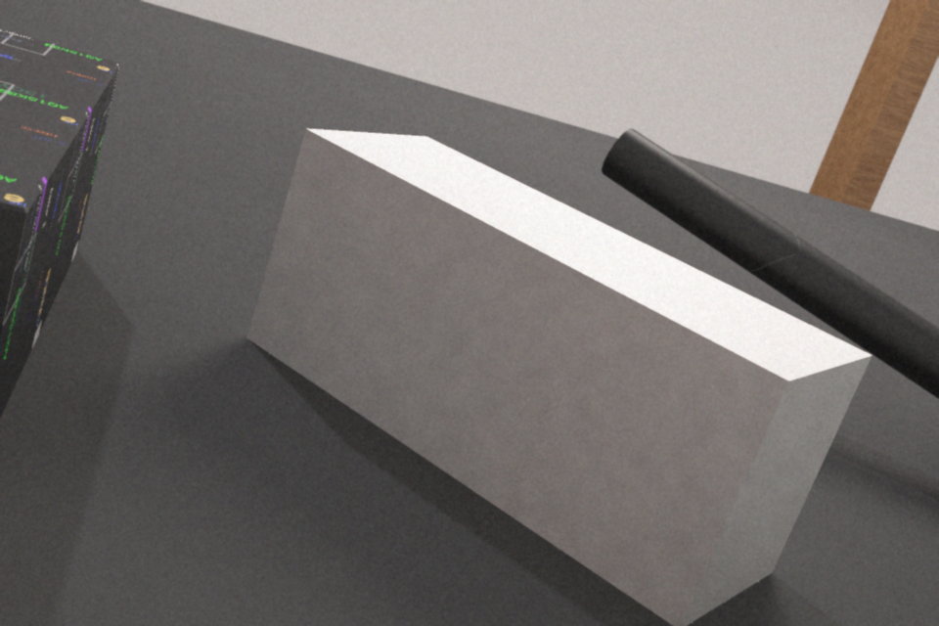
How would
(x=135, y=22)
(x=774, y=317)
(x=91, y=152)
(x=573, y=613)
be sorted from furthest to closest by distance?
(x=135, y=22) > (x=91, y=152) > (x=774, y=317) > (x=573, y=613)

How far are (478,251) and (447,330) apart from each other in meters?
0.02

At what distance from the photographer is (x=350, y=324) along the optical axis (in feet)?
1.16

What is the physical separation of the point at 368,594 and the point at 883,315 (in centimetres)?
26.4

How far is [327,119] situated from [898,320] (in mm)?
371

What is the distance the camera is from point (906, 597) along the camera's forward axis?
0.36m

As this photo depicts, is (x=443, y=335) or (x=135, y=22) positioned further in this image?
(x=135, y=22)

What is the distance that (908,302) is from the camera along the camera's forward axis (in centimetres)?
75.6

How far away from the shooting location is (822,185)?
1.75m

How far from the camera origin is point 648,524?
300 millimetres

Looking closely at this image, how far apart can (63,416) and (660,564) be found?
0.490ft

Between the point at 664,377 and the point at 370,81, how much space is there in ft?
2.04

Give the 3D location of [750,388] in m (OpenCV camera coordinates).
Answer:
(0.064, 0.017, 0.281)

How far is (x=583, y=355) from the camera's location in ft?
1.01

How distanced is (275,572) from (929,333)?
287mm

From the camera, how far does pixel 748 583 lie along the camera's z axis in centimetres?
32.8

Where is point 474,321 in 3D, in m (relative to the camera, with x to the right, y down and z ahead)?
(0.001, 0.002, 0.326)

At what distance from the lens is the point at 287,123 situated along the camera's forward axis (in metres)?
0.67

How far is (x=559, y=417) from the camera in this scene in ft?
1.02

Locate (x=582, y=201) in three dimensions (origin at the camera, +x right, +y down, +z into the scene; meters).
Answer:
(0.067, -0.065, 0.726)

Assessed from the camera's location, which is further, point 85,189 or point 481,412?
point 85,189

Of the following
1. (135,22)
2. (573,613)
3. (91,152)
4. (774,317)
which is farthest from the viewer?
(135,22)

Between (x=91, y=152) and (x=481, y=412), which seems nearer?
(x=481, y=412)
